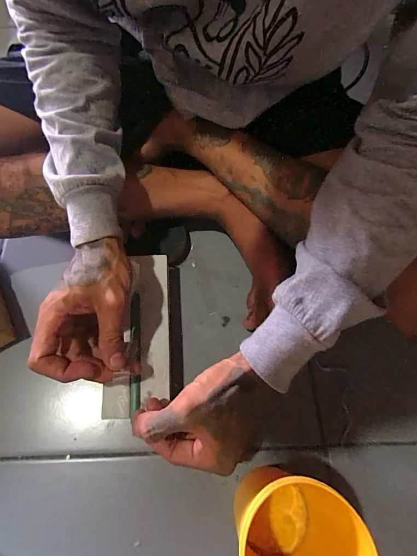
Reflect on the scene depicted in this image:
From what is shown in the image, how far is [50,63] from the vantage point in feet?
0.919

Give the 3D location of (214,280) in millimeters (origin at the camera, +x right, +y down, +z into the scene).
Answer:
(7, 2, 427)

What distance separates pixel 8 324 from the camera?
15.00 inches

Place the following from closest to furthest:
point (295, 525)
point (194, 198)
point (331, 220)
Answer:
point (331, 220), point (295, 525), point (194, 198)

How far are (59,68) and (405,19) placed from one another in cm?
28.6

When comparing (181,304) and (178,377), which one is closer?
(178,377)

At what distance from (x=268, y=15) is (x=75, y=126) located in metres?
0.191

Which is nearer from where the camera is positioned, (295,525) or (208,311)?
(295,525)

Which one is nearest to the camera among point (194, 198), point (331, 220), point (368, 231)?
point (368, 231)

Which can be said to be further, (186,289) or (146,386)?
(186,289)

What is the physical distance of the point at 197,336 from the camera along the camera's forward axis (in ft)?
1.298

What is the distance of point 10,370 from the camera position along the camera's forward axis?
367 millimetres

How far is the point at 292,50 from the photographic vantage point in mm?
251

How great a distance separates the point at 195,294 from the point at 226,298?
4.2 centimetres

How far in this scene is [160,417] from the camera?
0.248 metres

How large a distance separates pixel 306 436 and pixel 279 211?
249mm

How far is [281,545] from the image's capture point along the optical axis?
12.27 inches

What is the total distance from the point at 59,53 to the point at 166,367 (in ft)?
1.091

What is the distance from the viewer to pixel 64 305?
10.36 inches

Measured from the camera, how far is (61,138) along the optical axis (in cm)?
28.8

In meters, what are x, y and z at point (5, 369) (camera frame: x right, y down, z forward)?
(-0.245, 0.109, 0.367)

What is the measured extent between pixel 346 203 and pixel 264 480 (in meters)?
0.285

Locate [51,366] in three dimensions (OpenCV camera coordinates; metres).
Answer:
(-0.133, 0.074, 0.260)
